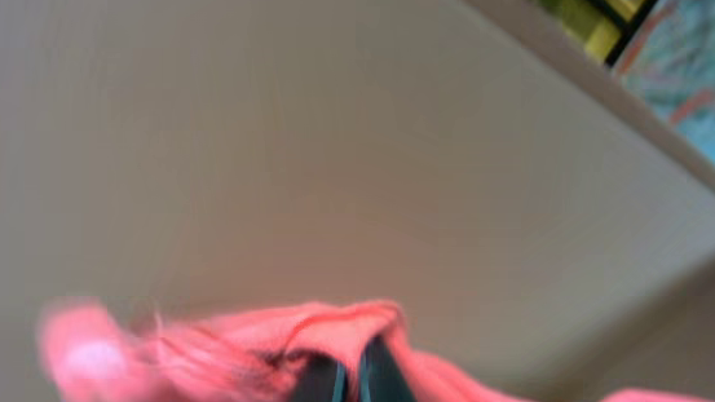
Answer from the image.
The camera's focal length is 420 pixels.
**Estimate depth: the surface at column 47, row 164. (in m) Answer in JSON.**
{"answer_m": 0.310}

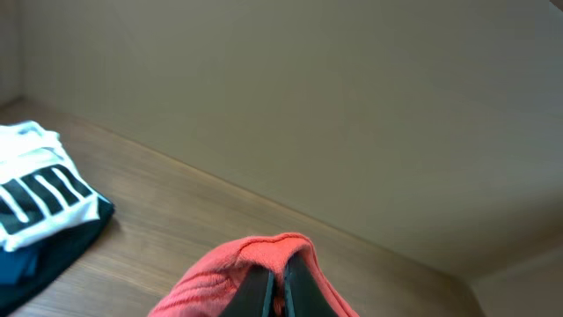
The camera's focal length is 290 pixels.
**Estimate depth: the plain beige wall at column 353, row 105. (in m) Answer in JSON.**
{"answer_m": 0.658}

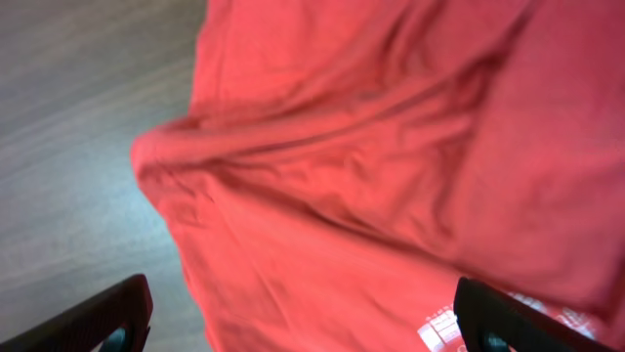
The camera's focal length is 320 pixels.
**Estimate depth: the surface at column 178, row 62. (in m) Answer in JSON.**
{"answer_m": 0.282}

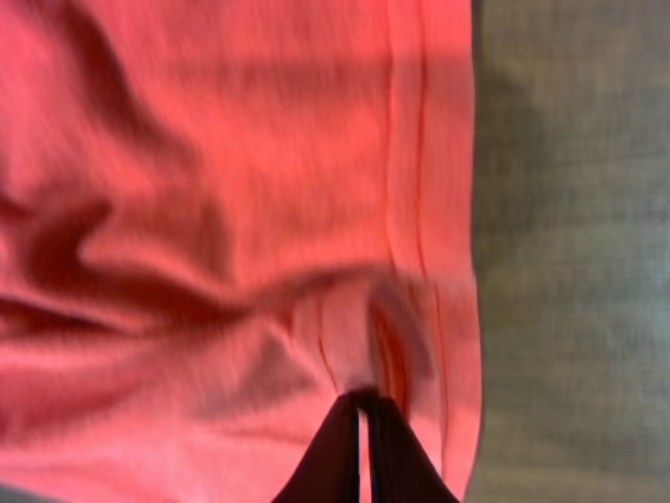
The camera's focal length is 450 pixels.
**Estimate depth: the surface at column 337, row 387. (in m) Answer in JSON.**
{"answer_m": 0.113}

